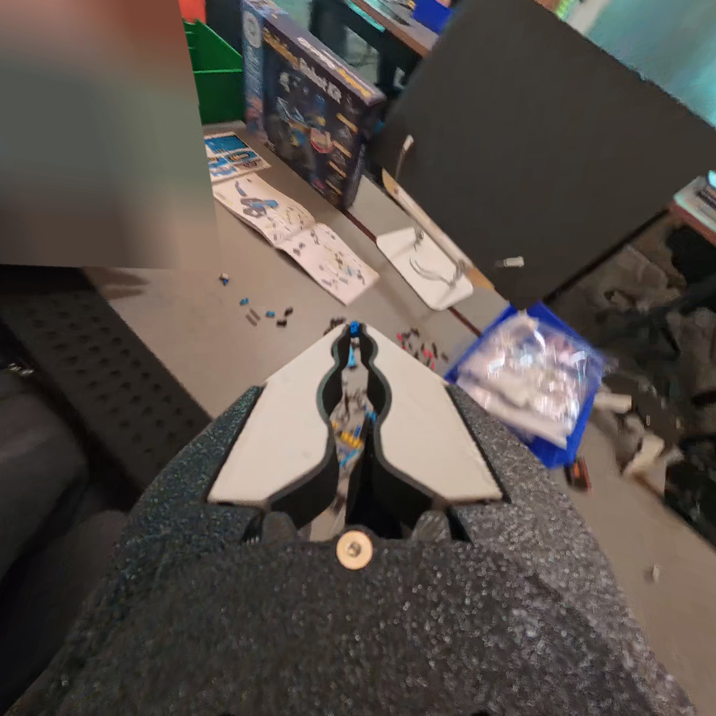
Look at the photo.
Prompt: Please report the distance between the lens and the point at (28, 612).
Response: The camera is 27.8 cm from the point at (28, 612).

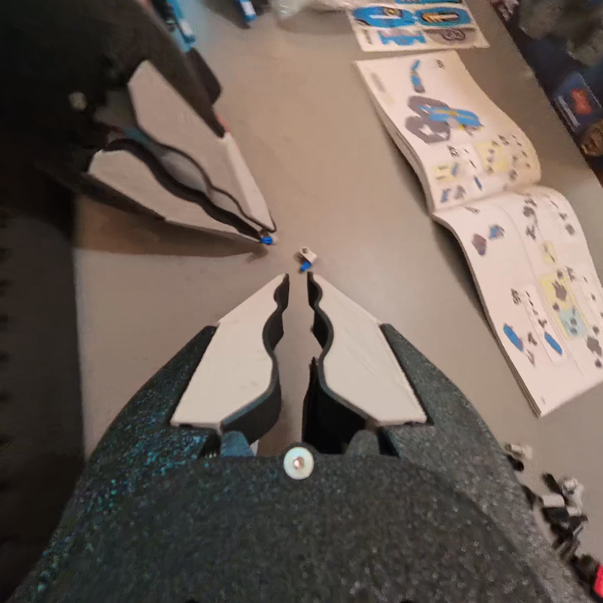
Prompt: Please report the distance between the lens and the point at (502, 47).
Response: The camera is 30.8 cm from the point at (502, 47).

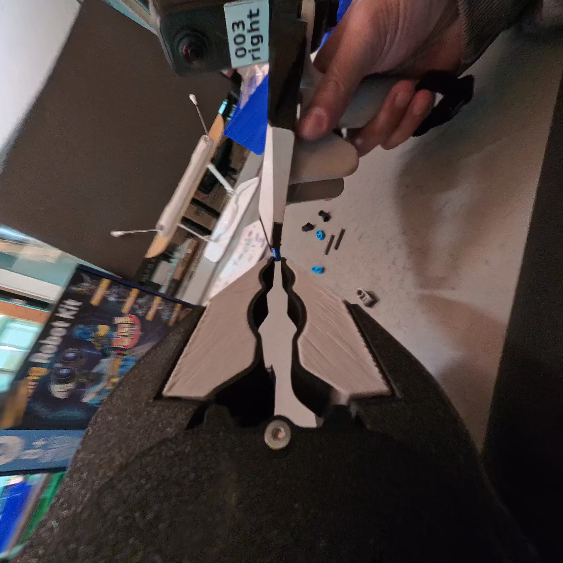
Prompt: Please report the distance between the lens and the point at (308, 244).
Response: The camera is 28.7 cm from the point at (308, 244).

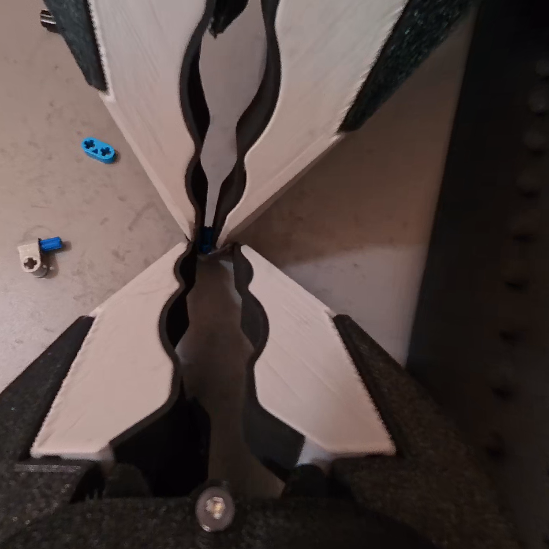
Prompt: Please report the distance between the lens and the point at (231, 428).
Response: The camera is 13.7 cm from the point at (231, 428).

